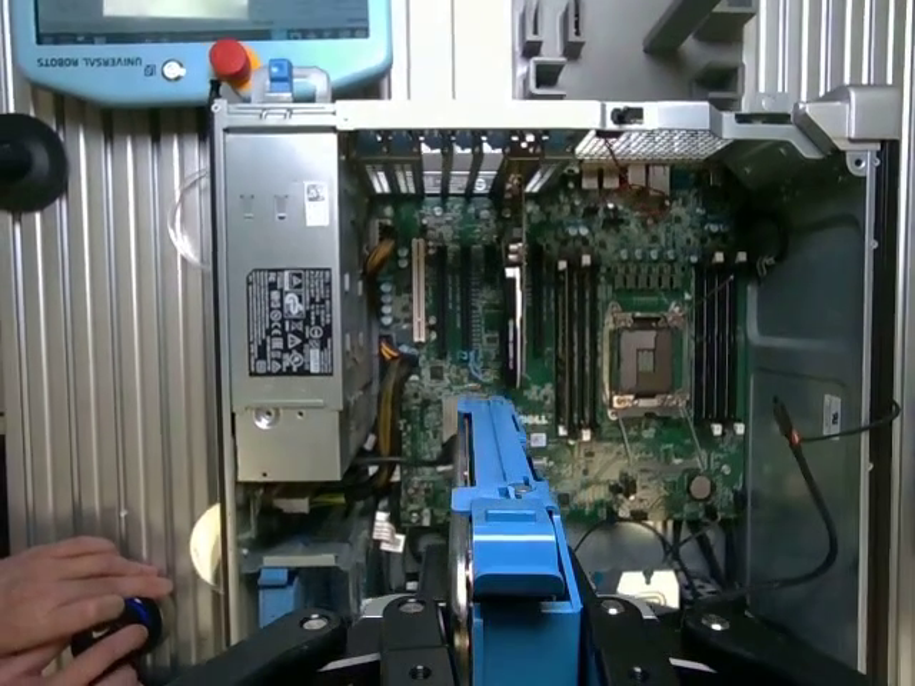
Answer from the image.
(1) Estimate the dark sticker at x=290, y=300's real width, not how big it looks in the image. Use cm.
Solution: 5
